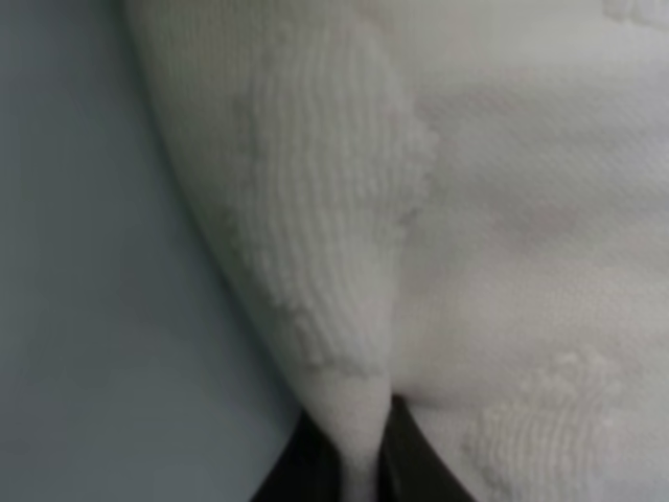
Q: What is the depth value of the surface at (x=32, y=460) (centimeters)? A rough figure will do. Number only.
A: 12
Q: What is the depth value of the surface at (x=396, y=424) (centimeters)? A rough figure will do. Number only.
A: 9
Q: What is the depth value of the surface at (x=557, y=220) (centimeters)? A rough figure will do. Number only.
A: 10
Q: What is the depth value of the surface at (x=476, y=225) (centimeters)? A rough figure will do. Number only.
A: 10
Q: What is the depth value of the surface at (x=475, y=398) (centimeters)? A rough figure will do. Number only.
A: 10
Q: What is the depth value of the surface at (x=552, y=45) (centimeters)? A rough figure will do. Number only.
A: 9
